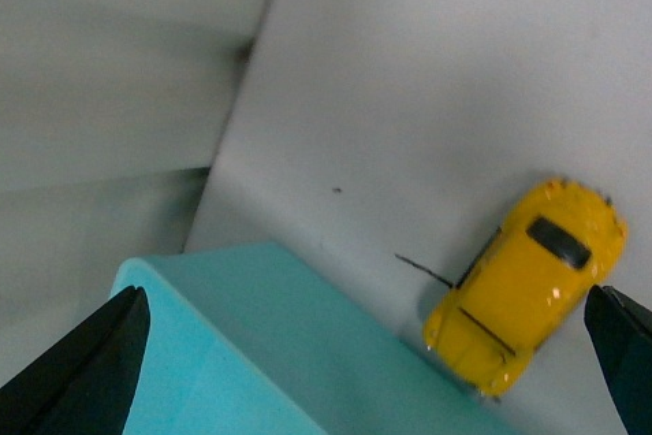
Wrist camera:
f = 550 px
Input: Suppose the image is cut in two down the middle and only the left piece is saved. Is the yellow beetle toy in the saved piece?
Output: no
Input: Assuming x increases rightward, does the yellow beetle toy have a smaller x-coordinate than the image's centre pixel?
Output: no
